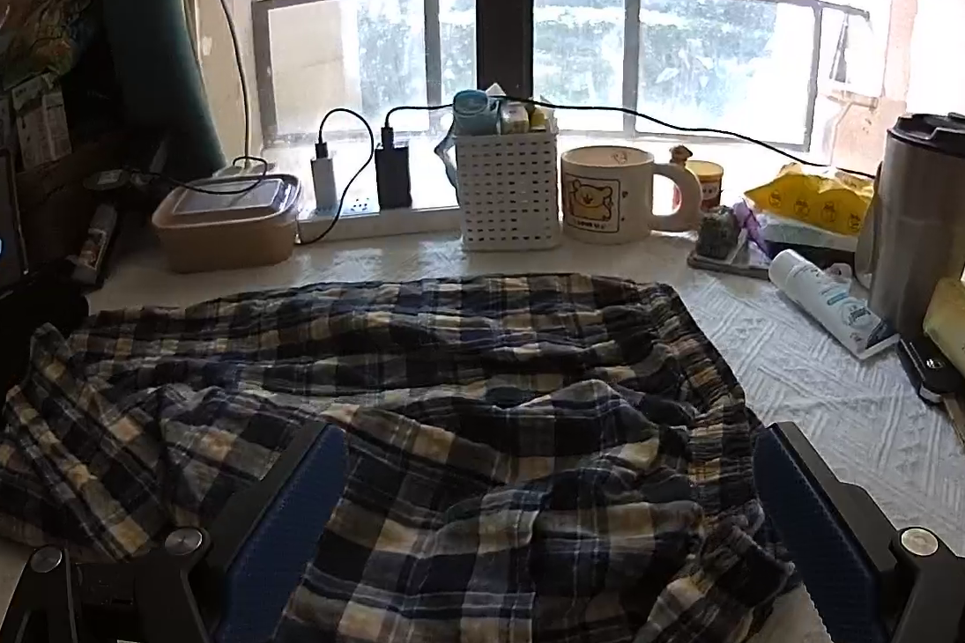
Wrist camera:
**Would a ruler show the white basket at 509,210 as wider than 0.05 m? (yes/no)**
Yes

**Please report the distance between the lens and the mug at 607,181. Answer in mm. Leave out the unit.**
509

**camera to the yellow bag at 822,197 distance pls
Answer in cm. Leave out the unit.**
47.0

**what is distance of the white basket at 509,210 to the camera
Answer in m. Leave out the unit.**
0.511

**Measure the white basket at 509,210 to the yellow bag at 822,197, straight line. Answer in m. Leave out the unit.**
0.302

